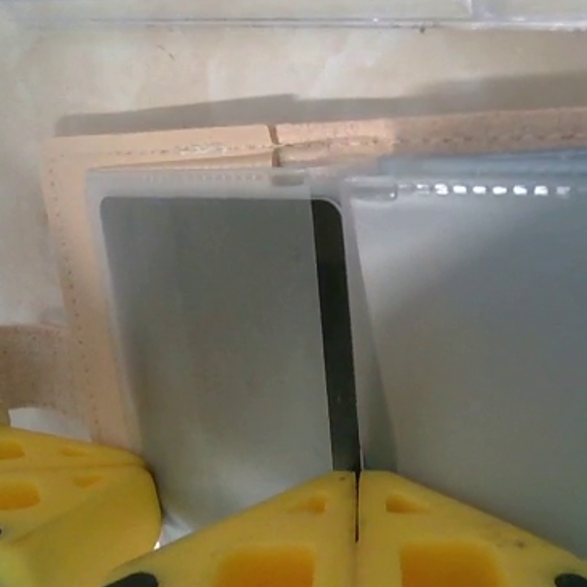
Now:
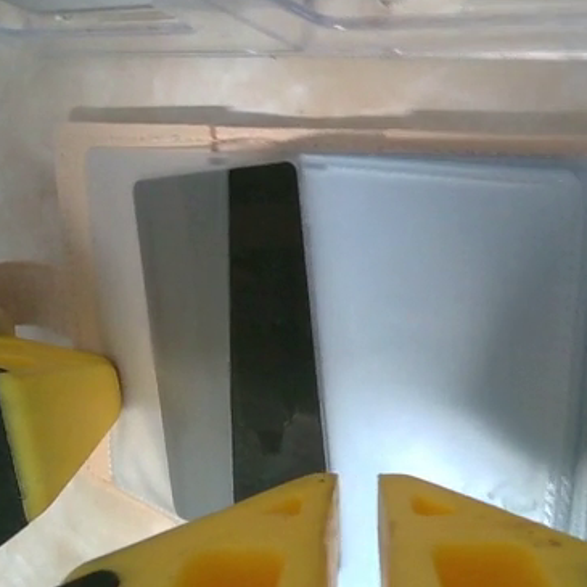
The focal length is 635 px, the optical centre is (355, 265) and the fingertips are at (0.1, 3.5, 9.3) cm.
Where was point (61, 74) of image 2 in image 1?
[65, 53]
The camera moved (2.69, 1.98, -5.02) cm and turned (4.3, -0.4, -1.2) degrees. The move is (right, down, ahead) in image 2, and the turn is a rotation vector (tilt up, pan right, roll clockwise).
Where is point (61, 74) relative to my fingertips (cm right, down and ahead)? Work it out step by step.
In image 1: (65, 53)
Lens distortion: small
Corrected for the turn = (65, 53) rotated by (-4.3, 0.4, 1.2) degrees = (81, 100)
Parallax in y = 100 - 74 = 26 px
Pixels from centre = 100 - 265 = -165 px
Depth = (focal length * move down - pixels from centre * move ahead) / parallax = (635 * 1.98 - (-165) * (-5.02)) / 26 = (1257.3 - 828.3) / 26 = 429 / 26 = 16.5 cm
Right of the camera = (x - centre x) * depth / focal length = (61 - 355) * 16.5 / 635 = -7.6 cm
Down from the camera = (y - centre y) * depth / focal length = (74 - 265) * 16.5 / 635 = -5.0 cm
From the fingertips = (right, down, depth) - fingertips = (-7.6, -5.0, 16.5) - (0.1, 3.5, 9.3) = (-7.7, -8.5, 7.2) cm
Is that point where the fingertips would close? no
